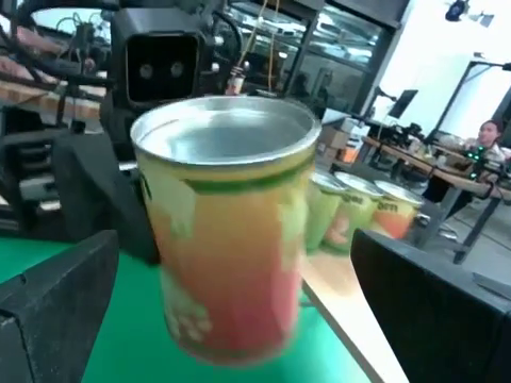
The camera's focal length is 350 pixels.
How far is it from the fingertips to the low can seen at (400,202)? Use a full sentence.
The gap from the gripper tips to the low can seen at (400,202) is around 42.3 centimeters.

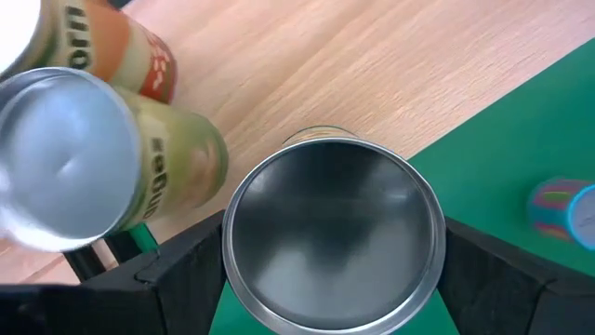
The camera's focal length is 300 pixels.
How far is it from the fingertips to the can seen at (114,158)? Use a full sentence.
The gap from the gripper tips to the can seen at (114,158) is around 7.9 centimeters.

